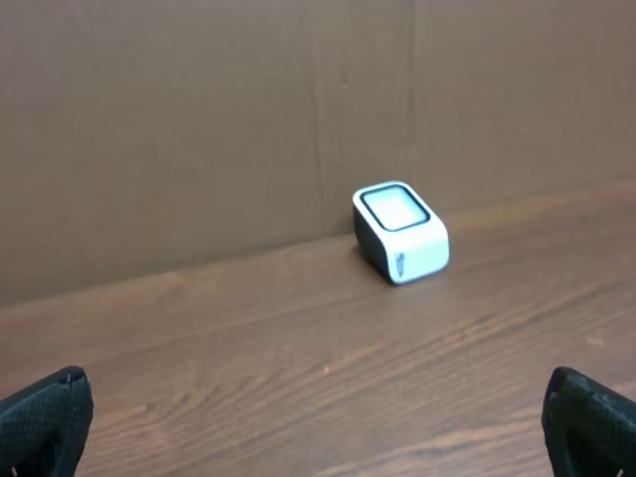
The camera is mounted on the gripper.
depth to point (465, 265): 57.1cm.
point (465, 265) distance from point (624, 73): 43.4cm.
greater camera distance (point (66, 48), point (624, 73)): Point (624, 73).
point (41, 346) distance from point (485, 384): 49.5cm.
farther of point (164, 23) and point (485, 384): Point (164, 23).
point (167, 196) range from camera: 60.4cm.
